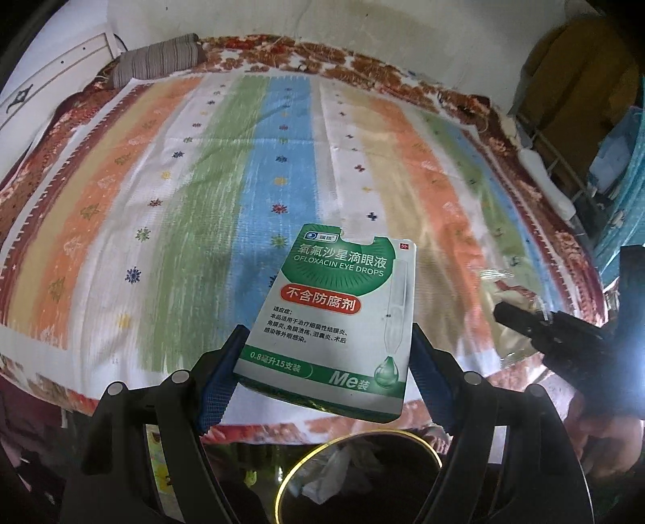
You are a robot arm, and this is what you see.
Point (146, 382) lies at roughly 7.0 inches from the camera.
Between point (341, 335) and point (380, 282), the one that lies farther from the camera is point (380, 282).
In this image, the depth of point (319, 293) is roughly 4.5 inches.
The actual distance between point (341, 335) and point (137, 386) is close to 9.0 inches.
